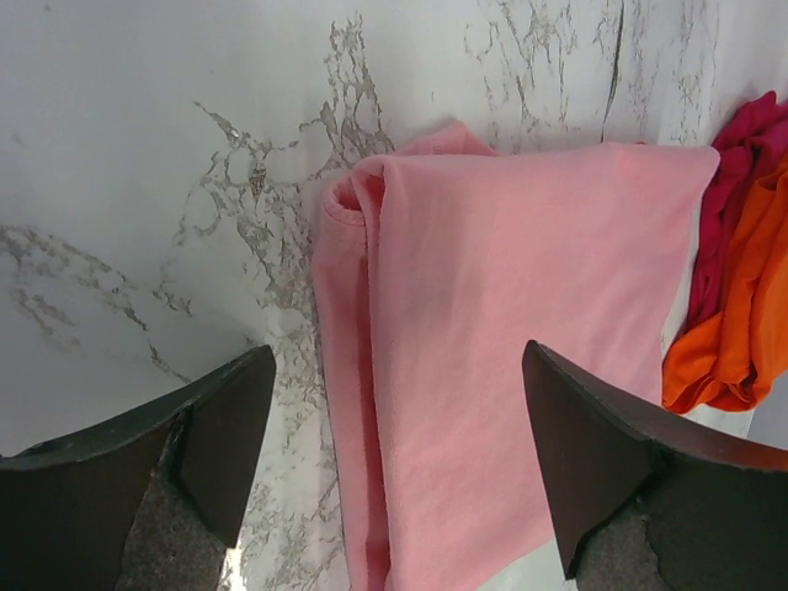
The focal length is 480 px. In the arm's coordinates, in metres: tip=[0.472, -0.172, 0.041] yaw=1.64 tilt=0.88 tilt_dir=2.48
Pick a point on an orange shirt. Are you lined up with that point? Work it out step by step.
Orange shirt: pixel (727, 362)
Spot straight below the gripper: (395, 358)
Gap right in the image: about 0.330 m
Gap up in the image: about -0.093 m
Image right, in the arm's axes = (cos(yaw), sin(yaw)) = (cos(1.64), sin(1.64)) = (-0.069, 0.998)
Image up, in the arm's axes = (-sin(yaw), cos(yaw)) = (-0.998, -0.069)
Move = gap right * image right + gap up * image up = 0.330 * (-0.069, 0.998) + (-0.093) * (-0.998, -0.069) = (0.070, 0.336) m
Target = tip + move = (0.472, -0.172) + (0.070, 0.336) = (0.542, 0.164) m
Distance to move = sqrt(0.070^2 + 0.336^2) = 0.343 m
Lined up (within 0.02 m)? 0.343 >= 0.02, so no
